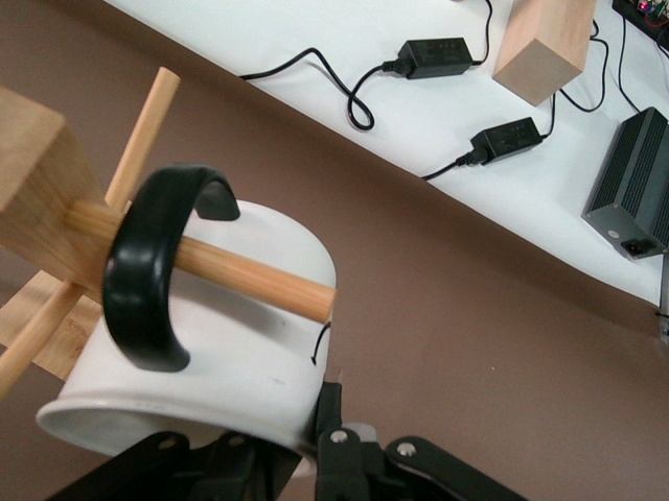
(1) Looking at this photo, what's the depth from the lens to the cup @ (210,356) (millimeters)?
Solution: 120 millimeters
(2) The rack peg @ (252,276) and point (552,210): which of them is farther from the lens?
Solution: Point (552,210)
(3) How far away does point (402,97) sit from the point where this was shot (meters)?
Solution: 0.573 meters
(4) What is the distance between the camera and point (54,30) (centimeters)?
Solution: 42.0 centimeters
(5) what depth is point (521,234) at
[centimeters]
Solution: 59.4 centimeters
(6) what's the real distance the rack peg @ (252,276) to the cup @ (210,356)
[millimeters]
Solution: 38 millimeters
